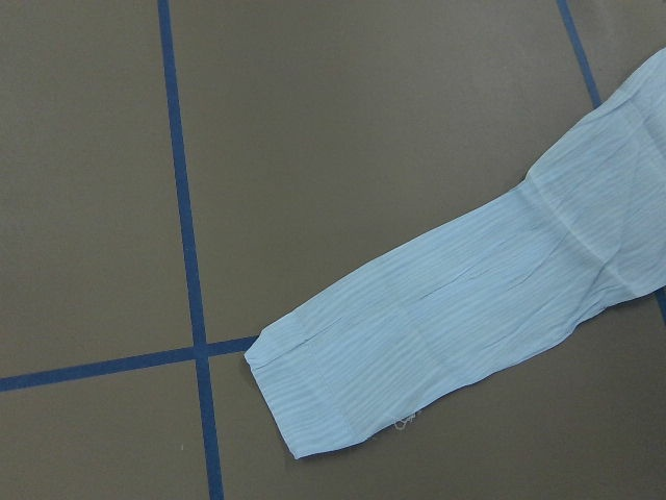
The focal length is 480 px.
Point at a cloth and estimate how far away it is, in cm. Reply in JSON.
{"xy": [493, 286], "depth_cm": 41.5}
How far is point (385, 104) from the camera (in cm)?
45.2
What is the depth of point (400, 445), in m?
0.377
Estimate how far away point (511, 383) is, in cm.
39.7
